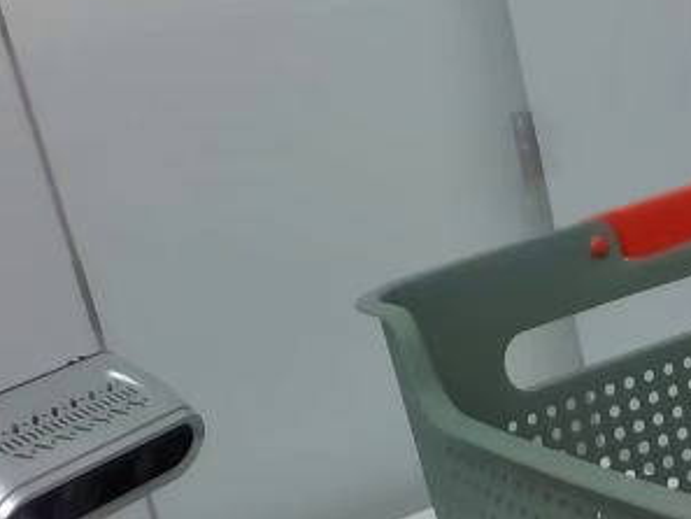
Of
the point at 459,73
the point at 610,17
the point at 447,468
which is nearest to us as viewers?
the point at 447,468

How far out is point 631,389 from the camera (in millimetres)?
619

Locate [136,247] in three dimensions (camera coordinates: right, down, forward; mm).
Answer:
(-127, -7, 867)

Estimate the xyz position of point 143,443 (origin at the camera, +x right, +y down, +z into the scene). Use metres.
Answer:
(-0.067, 0.061, 0.468)

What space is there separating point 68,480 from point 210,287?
0.438 meters

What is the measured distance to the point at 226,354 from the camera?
891 mm

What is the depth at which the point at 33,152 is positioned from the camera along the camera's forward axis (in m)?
0.843

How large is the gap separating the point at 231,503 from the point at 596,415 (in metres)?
0.353

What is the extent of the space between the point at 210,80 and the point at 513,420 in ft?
1.170

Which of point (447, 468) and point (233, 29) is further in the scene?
point (233, 29)

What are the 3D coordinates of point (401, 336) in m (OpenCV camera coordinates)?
(0.020, 0.028, 0.506)

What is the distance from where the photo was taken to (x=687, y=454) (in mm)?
628

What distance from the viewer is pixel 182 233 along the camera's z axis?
2.870ft

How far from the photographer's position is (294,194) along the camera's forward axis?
0.892 metres

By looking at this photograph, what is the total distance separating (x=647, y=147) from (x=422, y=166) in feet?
0.545

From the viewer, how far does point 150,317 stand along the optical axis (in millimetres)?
874

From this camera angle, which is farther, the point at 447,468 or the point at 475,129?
the point at 475,129

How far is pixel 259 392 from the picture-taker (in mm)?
900

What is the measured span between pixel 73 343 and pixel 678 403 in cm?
39.4

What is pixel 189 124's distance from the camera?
869 millimetres

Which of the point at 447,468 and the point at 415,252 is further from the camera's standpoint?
the point at 415,252

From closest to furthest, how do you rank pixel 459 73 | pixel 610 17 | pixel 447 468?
pixel 447 468 → pixel 610 17 → pixel 459 73

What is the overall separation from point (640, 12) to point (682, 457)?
0.268 meters
